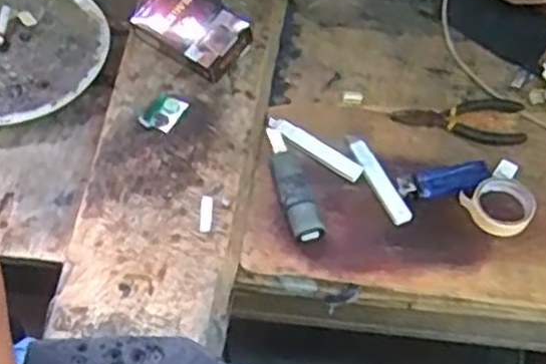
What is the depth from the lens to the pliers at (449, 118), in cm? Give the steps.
Edges: (391, 113), (520, 113)
Physical size parallel to the image plane ≈ 11.5 cm
Size in the image = 520 - 391 = 129 px
Focal length ≈ 750 px
Distance from the camera = focal length · physical size / size in the image = 750 · 11.5 / 129 = 66.9 cm
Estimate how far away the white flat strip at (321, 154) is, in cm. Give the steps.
Edges: (268, 121), (361, 176)
Physical size parallel to the image plane ≈ 9.3 cm
Size in the image = √((361 - 268)² + (176 - 121)²) = 108 px
Distance from the camera = focal length · physical size / size in the image = 750 · 9.3 / 108 = 64.6 cm
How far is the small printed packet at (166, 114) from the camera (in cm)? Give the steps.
Edges: (175, 96), (149, 130)
Physical size parallel to the image plane ≈ 3.7 cm
Size in the image = √((175 - 149)² + (130 - 96)²) = 43 px
Distance from the camera = focal length · physical size / size in the image = 750 · 3.7 / 43 = 64.5 cm
